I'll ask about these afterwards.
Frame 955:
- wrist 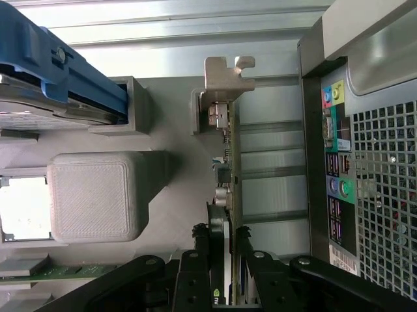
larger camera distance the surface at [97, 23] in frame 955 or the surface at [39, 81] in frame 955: The surface at [97, 23] in frame 955
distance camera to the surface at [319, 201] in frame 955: 21 cm
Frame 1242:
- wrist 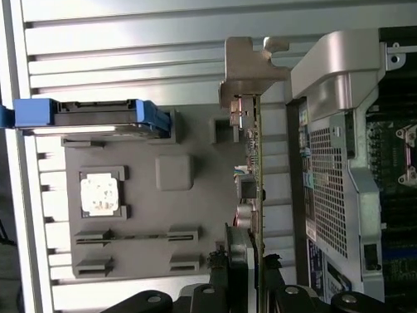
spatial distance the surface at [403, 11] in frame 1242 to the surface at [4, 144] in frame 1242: 134 cm
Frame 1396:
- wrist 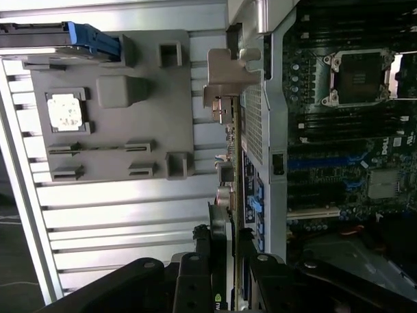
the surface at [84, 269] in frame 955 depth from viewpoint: 21 cm
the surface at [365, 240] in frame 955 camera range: 16 cm
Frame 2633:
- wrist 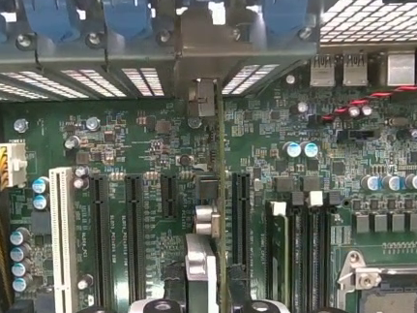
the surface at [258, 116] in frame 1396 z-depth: 27 cm
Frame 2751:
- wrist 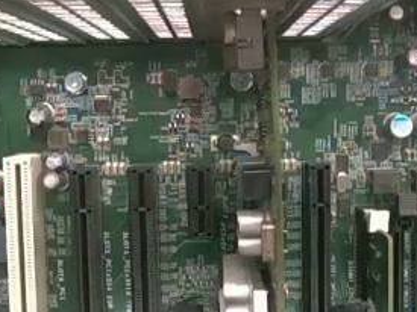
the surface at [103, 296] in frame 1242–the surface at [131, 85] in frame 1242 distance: 27 cm
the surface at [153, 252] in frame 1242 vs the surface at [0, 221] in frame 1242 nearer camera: The surface at [153, 252] in frame 1242
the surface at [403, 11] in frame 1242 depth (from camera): 39 cm
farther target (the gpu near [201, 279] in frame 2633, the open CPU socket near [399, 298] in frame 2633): The open CPU socket
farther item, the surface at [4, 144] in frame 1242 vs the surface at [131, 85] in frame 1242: The surface at [4, 144] in frame 1242
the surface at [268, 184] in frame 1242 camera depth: 40 cm
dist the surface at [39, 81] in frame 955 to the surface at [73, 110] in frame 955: 4 cm
